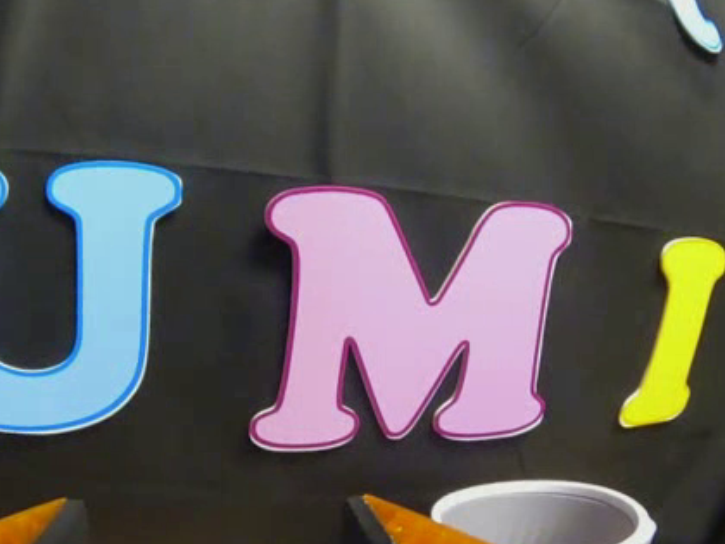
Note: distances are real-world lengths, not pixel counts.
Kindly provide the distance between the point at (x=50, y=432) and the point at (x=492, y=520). 49.9cm
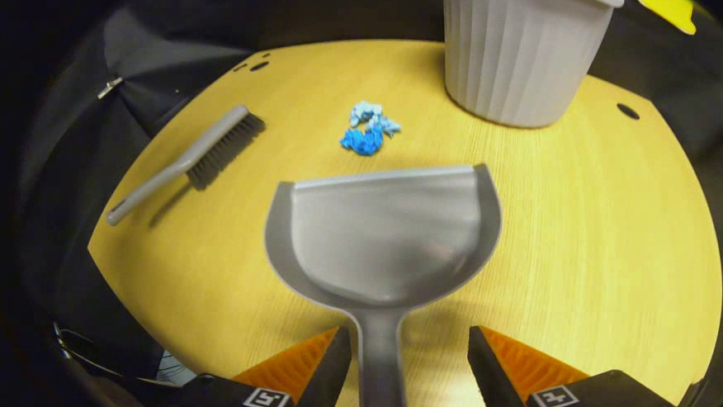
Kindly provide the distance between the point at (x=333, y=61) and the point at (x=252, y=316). 55.9cm
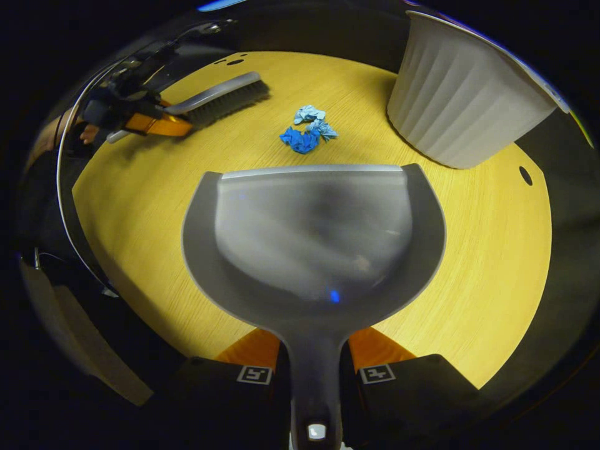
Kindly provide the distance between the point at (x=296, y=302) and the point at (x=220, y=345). 13.5cm
